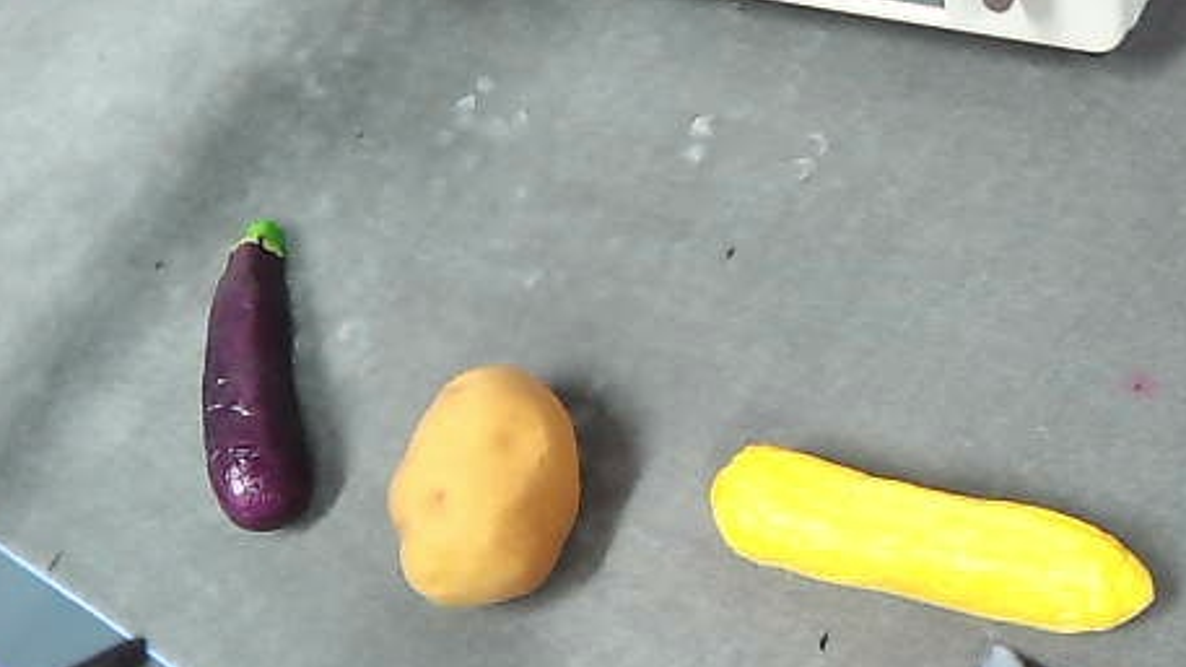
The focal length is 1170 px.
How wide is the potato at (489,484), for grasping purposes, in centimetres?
About 6.7 centimetres across.

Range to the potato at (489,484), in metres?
It's about 0.394 metres away.

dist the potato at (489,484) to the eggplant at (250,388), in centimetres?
About 14.3 centimetres apart.

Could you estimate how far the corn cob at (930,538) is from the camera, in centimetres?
That's 35.1 centimetres.

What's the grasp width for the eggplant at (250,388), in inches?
About 1.5 inches.

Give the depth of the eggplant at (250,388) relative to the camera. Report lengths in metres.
Its depth is about 0.484 metres.

